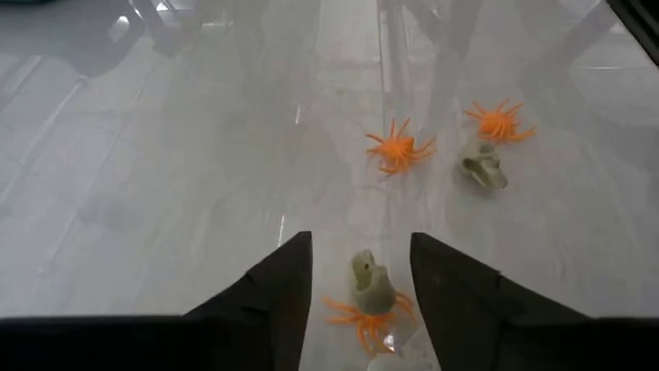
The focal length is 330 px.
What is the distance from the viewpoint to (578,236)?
135 millimetres

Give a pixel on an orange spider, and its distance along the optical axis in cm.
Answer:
(362, 315), 12.2 cm

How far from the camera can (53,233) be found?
147 mm

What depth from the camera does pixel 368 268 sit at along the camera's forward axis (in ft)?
0.41

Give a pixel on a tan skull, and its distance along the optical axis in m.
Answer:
(368, 282), 0.123 m

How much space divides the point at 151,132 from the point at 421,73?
154mm

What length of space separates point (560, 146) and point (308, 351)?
5.87 inches

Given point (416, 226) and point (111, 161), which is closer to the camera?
point (416, 226)

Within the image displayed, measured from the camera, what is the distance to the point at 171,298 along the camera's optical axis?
0.424ft

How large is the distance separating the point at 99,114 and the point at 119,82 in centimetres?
2.7

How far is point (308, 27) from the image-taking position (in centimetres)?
22.4

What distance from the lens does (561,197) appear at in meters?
0.14

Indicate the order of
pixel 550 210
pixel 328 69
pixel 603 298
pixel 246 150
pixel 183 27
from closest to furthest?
pixel 603 298, pixel 550 210, pixel 246 150, pixel 328 69, pixel 183 27

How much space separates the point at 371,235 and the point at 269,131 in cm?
7.8

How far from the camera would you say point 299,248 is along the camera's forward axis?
91 mm

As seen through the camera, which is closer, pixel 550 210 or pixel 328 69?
pixel 550 210

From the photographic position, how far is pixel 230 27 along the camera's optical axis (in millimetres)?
228

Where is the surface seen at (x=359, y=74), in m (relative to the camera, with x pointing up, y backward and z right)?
(0.067, -0.195, 0.016)

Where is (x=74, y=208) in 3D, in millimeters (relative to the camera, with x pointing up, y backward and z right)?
(-9, -154, -120)
